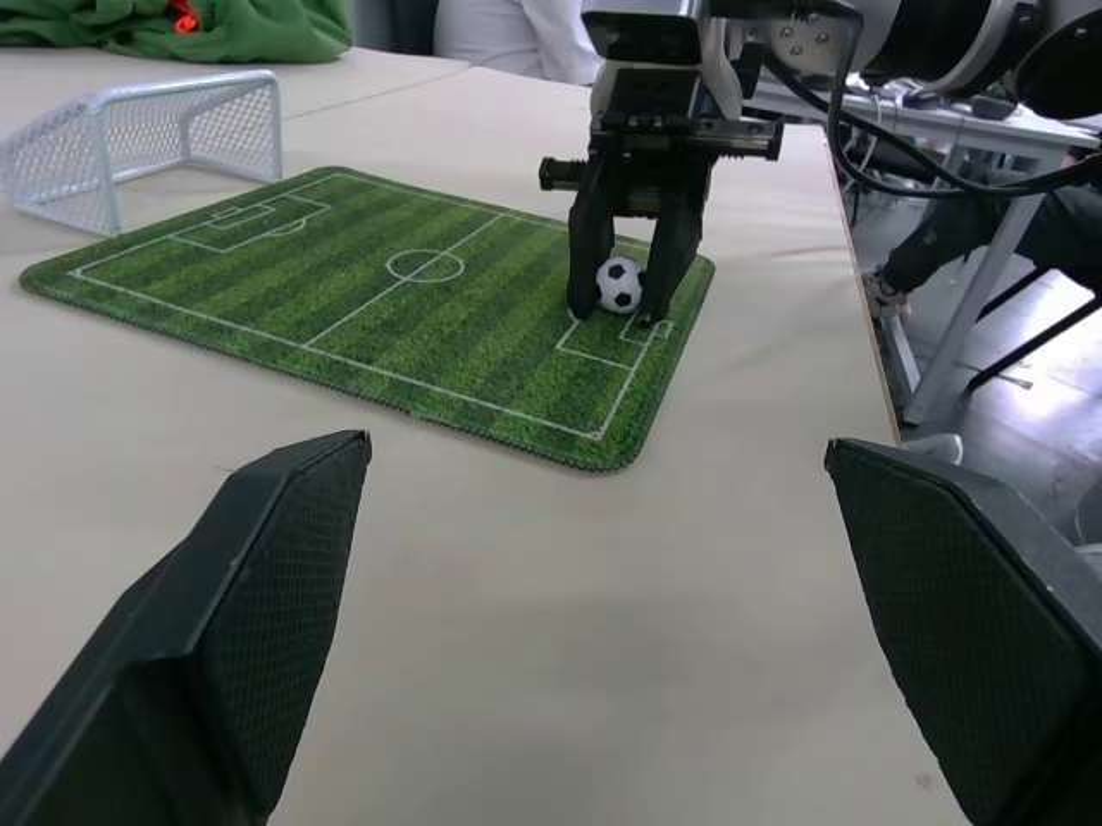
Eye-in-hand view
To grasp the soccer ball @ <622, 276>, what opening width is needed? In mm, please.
About 18 mm across.
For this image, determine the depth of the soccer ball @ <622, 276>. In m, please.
It's about 0.267 m away.
